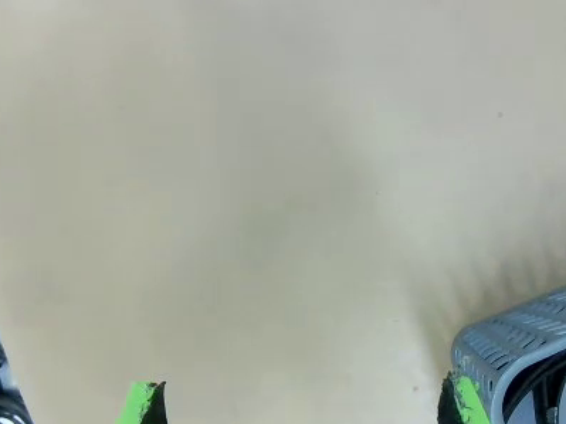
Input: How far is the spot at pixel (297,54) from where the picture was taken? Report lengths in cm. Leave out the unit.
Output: 33.0
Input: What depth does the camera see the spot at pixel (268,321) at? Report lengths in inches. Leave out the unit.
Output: 12.7
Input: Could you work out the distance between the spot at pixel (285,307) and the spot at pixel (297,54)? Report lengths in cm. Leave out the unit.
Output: 16.5
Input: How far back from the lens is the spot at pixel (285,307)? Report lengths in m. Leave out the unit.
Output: 0.323
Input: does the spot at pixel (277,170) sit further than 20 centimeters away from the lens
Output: yes
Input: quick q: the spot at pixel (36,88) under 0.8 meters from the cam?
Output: yes
